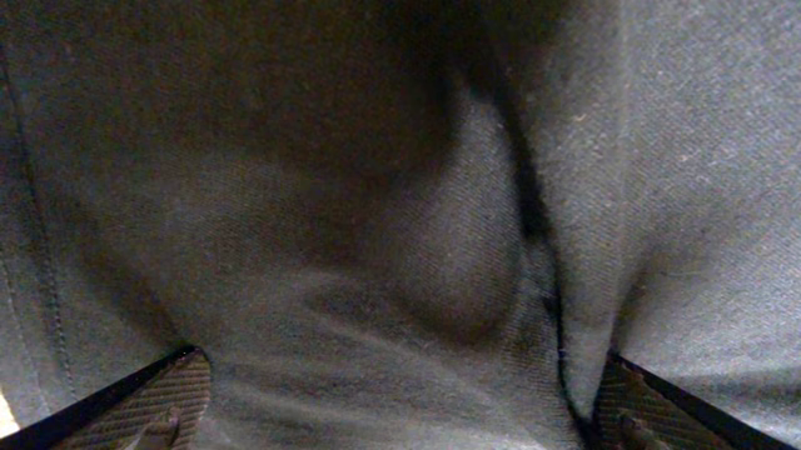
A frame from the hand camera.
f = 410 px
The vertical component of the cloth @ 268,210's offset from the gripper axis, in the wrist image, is 39 mm up.
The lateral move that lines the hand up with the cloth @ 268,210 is 26 mm to the left.
